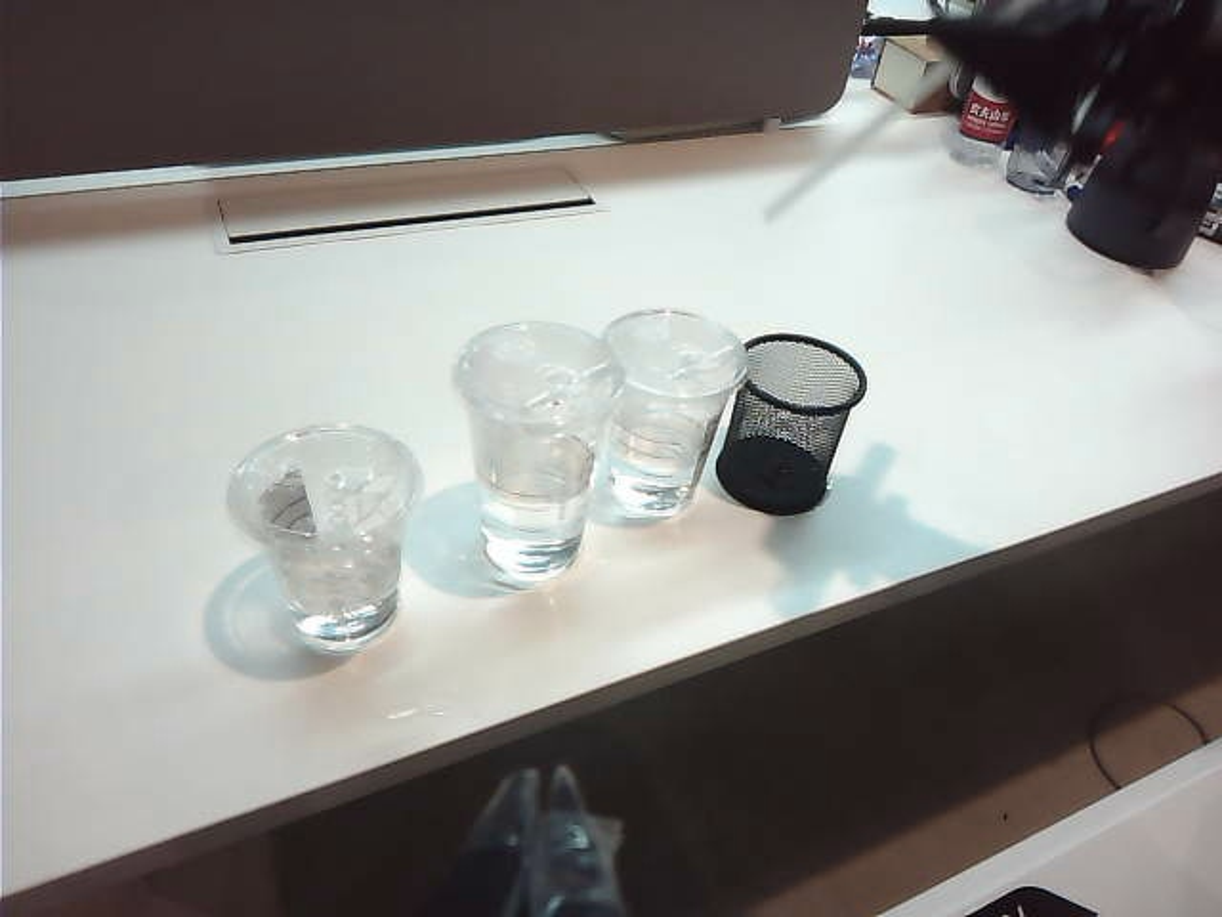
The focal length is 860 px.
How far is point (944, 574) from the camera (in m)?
0.613
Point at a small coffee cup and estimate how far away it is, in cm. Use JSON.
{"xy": [329, 526], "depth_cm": 44.8}
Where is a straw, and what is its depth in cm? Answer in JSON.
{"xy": [837, 159], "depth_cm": 112.3}
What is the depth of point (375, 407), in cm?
67.0
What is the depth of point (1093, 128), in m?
0.365
